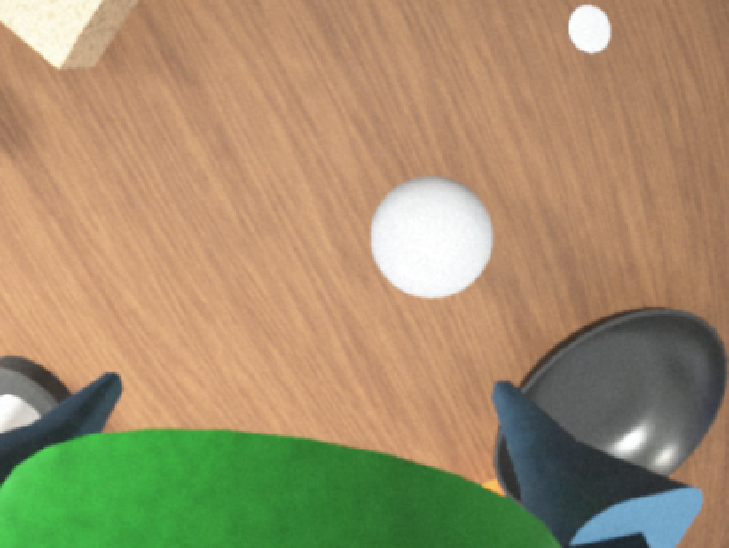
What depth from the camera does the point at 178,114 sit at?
0.761ft

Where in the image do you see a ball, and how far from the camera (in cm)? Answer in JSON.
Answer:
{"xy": [431, 236], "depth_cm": 20.3}

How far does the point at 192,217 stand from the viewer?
0.25 meters

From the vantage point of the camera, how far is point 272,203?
25.2 cm

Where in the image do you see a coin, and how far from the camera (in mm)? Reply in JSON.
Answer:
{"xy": [589, 29], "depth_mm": 216}

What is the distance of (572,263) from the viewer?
27.0 cm

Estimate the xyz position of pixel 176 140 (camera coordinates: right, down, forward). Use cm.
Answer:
(-9.6, -6.8, 23.7)

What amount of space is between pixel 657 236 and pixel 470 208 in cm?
14.2

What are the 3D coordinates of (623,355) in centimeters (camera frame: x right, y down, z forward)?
(16.8, 5.4, 29.3)

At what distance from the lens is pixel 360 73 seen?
0.745 feet

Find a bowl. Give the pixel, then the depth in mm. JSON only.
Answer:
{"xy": [630, 389], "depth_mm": 305}

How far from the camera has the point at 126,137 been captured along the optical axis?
0.772 feet

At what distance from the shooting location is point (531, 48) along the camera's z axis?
0.22 metres

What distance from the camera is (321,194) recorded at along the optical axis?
25.1cm

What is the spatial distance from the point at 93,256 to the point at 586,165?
0.924 ft
